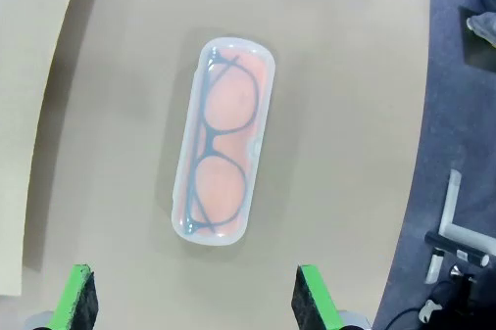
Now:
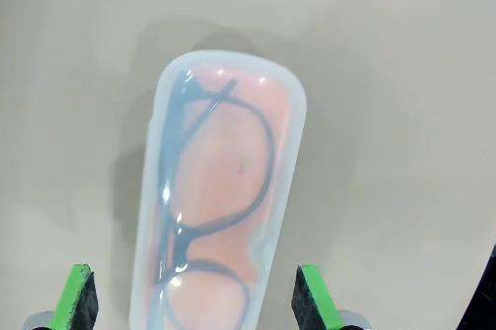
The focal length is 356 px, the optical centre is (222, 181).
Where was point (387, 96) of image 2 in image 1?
[321, 66]
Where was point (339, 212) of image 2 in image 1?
[298, 129]
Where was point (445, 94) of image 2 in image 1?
[357, 66]
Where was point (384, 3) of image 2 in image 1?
[318, 18]
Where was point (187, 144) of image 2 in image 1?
[213, 86]
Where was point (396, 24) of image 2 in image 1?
[325, 29]
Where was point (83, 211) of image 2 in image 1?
[150, 122]
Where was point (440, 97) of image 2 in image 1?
[354, 68]
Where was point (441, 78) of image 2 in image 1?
[354, 58]
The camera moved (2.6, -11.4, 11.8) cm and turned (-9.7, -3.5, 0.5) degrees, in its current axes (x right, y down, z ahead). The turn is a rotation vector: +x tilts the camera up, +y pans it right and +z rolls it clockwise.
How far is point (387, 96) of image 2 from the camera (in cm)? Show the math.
In image 1: (321, 66)
Lens distortion: too large to triangulate
Depth: about 16.1 cm
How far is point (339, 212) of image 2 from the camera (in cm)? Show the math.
In image 1: (298, 129)
Lens distortion: too large to triangulate
Depth: about 17.5 cm
